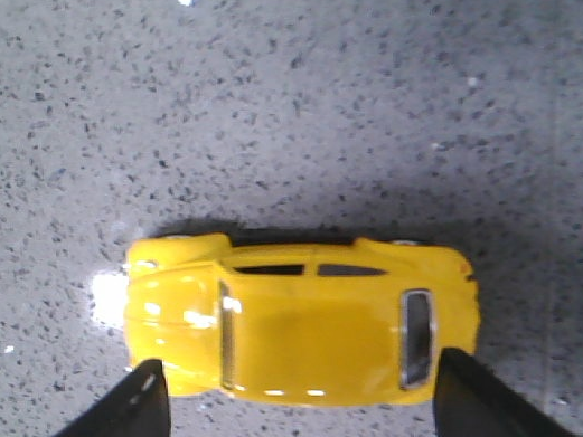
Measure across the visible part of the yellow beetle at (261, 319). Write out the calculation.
Physical span ~ 10.2 cm
Edge pixels: (125, 315), (477, 326)
Span in the image = sqrt((477 - 125)**2 + (326 - 315)**2) = 352 px
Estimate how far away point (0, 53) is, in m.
0.176
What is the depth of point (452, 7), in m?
0.162
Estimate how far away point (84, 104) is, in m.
0.175
